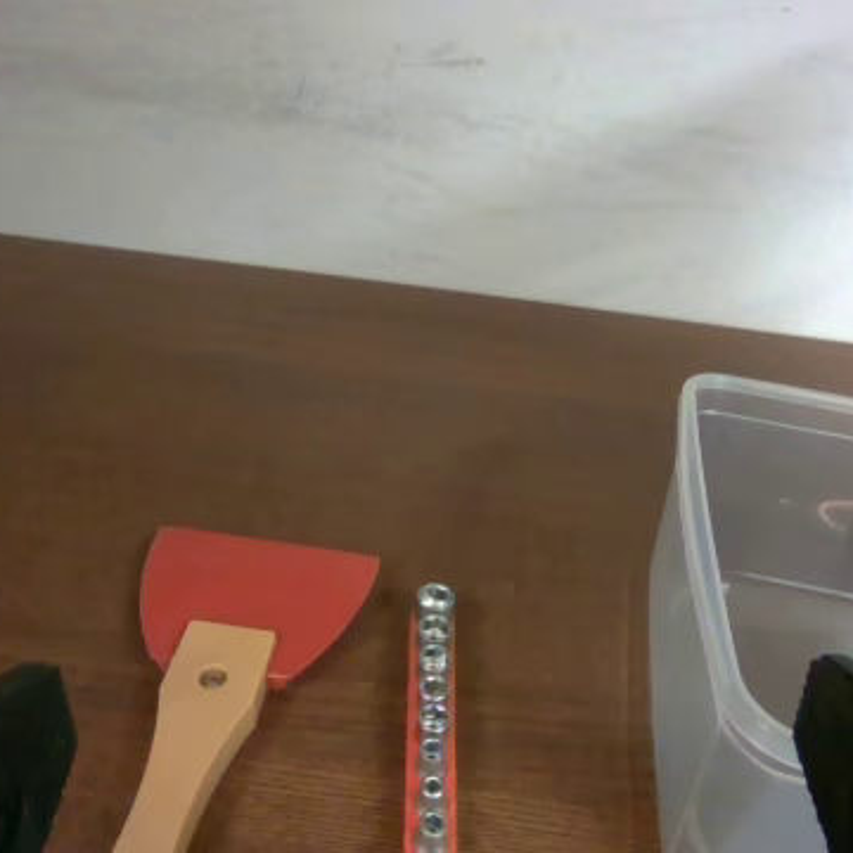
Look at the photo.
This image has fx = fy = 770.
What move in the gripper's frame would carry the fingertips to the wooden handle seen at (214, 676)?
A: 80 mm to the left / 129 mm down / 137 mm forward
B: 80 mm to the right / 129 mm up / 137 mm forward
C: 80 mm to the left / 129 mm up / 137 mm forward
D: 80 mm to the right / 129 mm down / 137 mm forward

A

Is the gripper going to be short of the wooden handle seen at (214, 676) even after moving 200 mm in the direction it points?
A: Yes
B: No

B

